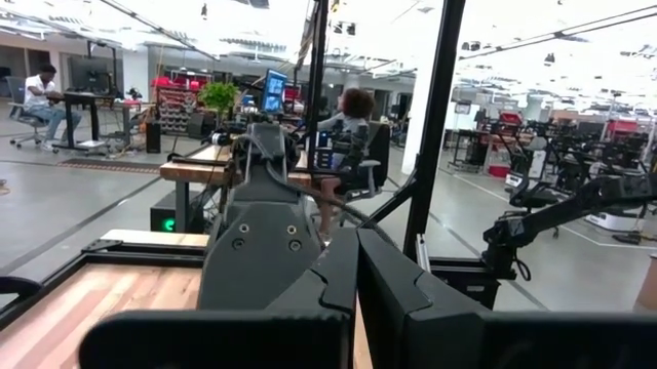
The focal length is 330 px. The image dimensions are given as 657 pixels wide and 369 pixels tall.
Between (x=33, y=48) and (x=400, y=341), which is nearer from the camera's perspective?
(x=400, y=341)

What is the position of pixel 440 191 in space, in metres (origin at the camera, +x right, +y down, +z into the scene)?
(1.690, 0.048, 5.112)

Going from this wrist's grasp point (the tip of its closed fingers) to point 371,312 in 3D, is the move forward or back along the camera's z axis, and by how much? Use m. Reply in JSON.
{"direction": "back", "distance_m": 0.026}

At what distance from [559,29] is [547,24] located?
190mm

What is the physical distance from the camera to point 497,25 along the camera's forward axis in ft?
15.734

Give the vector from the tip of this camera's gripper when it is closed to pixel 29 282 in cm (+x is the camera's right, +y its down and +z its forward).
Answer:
(-53.0, 14.4, 45.6)

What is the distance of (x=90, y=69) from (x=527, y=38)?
6.461 metres

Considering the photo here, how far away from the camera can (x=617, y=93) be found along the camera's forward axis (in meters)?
4.815

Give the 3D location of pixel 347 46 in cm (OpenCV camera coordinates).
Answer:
(24.7, -213.9, 500.5)

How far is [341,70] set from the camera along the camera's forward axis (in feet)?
17.018

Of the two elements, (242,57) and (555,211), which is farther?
(242,57)

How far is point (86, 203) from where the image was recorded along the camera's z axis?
10.876 ft

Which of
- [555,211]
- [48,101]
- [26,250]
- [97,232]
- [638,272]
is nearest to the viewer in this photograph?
[555,211]

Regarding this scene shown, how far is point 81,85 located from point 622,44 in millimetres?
7869

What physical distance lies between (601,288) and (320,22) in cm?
314.9

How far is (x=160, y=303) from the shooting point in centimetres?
61.3

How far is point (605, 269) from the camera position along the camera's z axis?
3246 mm

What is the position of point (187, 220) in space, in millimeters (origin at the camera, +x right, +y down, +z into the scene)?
(-809, 185, 1865)

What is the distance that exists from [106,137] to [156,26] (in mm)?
1883

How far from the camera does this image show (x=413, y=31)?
4.925 m

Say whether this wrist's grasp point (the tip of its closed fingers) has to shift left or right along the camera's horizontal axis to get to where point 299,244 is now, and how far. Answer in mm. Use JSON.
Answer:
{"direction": "left", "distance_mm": 36}

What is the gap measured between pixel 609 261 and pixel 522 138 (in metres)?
2.543

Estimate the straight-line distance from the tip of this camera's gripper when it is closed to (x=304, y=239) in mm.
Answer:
168

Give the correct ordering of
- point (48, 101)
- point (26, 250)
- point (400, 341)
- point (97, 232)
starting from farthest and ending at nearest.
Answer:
point (48, 101), point (97, 232), point (26, 250), point (400, 341)

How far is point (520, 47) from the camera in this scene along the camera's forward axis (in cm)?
492.8

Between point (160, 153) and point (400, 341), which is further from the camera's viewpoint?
point (160, 153)

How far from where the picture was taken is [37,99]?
469.4 centimetres
